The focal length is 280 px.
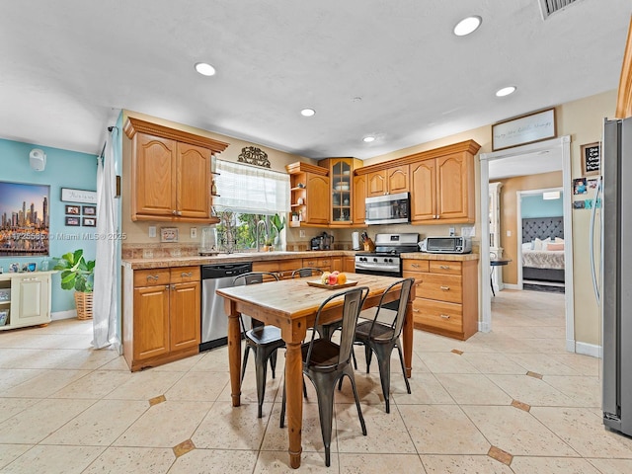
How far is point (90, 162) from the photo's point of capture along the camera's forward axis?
4.42 meters

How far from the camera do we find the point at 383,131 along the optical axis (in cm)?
376

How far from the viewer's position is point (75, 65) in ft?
7.41

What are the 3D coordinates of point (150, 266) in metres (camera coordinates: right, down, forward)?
(-1.48, 0.26, 2.54)

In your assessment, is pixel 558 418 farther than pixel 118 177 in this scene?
No

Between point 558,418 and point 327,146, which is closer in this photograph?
point 558,418

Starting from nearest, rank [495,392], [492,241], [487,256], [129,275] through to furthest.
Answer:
[495,392] < [129,275] < [487,256] < [492,241]

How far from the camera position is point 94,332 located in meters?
3.04

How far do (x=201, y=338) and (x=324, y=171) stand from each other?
10.1 feet

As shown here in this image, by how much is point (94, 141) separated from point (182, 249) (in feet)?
7.10

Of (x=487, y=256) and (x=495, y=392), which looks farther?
(x=487, y=256)

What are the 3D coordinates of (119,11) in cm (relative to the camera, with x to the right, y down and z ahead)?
(-120, -138, 174)

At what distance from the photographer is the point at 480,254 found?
142 inches

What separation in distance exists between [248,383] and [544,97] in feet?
12.8

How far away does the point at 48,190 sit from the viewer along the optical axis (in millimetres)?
4051

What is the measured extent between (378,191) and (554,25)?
271cm

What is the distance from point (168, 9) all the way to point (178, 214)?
6.10 ft

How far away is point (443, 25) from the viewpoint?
189 centimetres

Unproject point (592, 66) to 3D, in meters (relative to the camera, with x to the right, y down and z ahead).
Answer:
(2.31, -1.42, 2.37)

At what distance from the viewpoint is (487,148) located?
356cm

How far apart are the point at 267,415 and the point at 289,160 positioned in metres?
3.64

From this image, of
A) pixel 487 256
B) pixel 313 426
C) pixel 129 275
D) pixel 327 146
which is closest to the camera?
pixel 313 426

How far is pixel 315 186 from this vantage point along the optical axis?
4.57m
